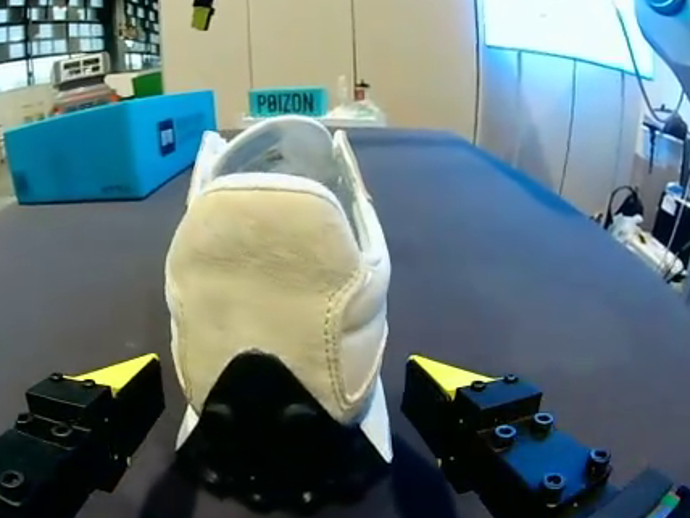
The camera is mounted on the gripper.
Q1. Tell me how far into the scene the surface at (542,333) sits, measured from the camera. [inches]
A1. 8.2

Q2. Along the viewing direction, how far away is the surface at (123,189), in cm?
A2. 39.9

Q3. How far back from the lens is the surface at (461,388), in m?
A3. 0.084

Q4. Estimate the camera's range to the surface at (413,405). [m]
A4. 0.109

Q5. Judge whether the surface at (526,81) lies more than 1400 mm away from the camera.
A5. Yes.

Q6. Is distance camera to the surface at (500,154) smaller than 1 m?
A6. No.

